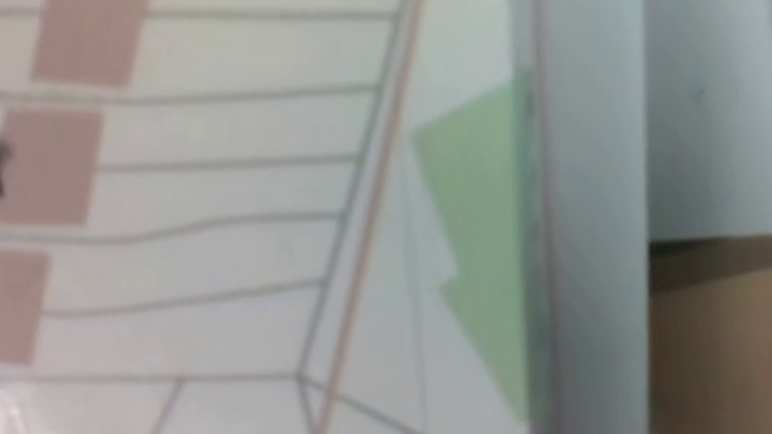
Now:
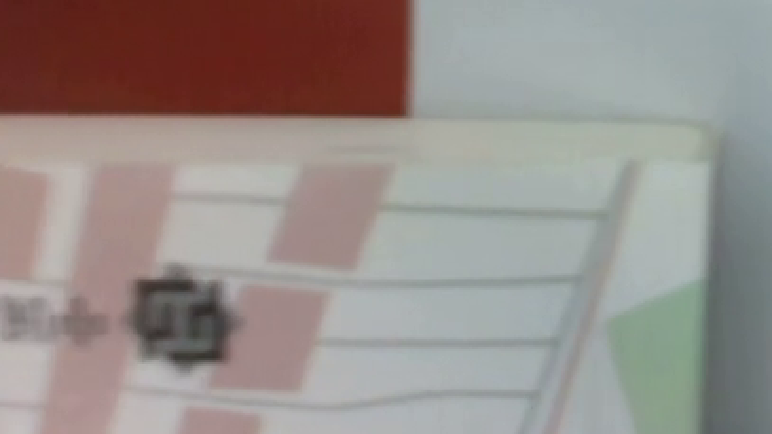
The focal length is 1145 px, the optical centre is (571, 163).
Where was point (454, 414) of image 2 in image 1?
[258, 241]
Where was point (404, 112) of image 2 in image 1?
out of view
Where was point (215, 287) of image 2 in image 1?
out of view
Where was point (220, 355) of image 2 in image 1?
out of view
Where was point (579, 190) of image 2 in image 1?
out of view
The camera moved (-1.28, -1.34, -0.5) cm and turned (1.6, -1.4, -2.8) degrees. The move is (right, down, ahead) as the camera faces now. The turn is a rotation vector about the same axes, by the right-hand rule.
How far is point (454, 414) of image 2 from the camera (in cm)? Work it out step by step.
Match in image 1: (258, 241)
Lens distortion: small
Without the rotation = (258, 241) rotated by (-1.6, 1.4, 2.8) degrees = (283, 258)
Disparity in x = 283 - 454 = -171 px
Pixels from centre = 283 - 571 = -288 px
Depth = (focal length * move right - pixels from centre * move ahead) / disparity = (1145 * (-1.28) - (-288) * (-0.5)) / (-171) = (-1465.6 - 144) / (-171) = -1609.6 / (-171) = 9.4 cm
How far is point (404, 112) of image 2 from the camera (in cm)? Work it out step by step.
Match in image 1: out of view, so can't triangulate
Estimated depth ≈ 10.2 cm
